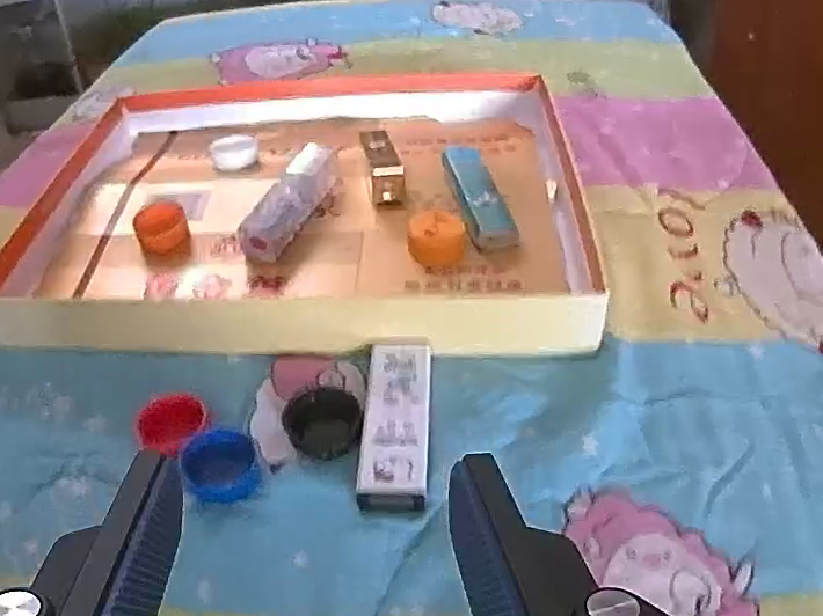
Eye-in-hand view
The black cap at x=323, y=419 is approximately 31 mm in width.
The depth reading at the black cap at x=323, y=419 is 276 mm.
